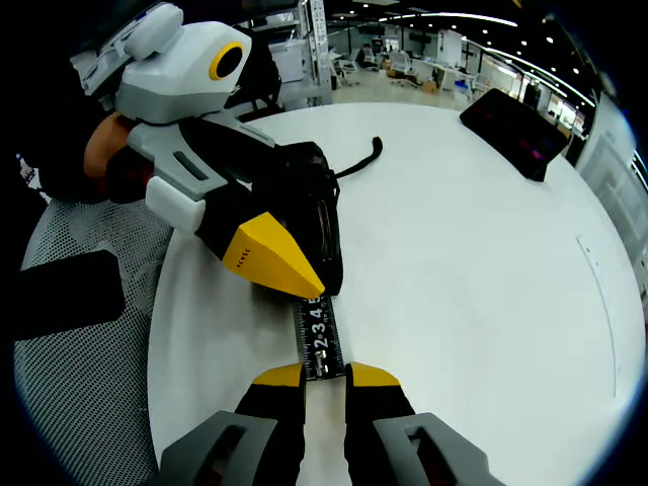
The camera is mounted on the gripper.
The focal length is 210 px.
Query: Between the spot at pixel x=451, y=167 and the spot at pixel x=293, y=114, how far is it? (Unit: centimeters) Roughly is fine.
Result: approx 33 centimeters
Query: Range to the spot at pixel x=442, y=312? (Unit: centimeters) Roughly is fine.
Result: Around 14 centimeters.
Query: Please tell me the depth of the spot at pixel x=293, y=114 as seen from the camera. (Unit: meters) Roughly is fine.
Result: About 0.37 meters.
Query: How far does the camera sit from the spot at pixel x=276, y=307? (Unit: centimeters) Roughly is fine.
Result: I'd estimate 15 centimeters.
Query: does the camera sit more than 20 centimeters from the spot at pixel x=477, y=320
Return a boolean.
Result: False
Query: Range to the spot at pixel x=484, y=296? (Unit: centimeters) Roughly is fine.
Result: It's about 14 centimeters away.
